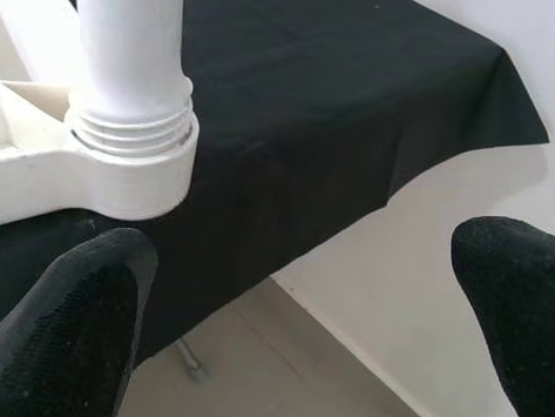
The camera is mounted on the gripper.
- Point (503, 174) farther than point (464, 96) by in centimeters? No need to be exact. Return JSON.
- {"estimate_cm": 12}
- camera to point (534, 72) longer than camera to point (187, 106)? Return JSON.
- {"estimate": true}
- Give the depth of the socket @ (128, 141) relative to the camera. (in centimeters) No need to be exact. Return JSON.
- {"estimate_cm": 21}
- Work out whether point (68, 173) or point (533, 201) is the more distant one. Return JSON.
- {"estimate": "point (533, 201)"}
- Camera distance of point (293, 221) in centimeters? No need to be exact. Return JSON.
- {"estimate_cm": 37}
